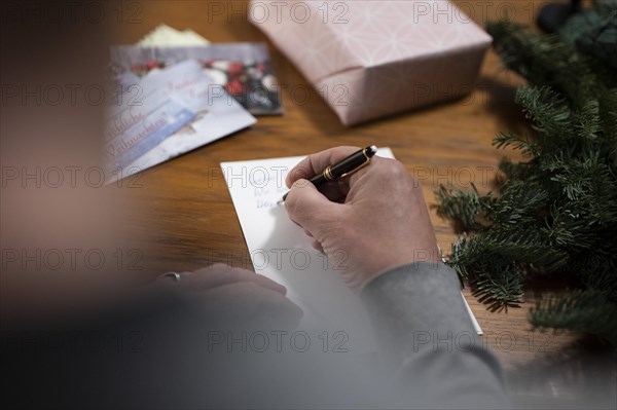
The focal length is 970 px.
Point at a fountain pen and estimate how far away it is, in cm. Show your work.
Position in the image: (342, 168)
Endpoints: (278, 202), (376, 149)
Size in pixels = sqrt((376 - 278)**2 + (202 - 149)**2) = 111 px
True size ~ 11.0 cm
Distance from the camera = focal length * true size / size in pixels = 970 * 11.0 / 111 = 96.1 cm
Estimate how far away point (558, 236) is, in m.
0.947
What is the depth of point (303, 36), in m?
1.161
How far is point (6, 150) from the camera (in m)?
1.007
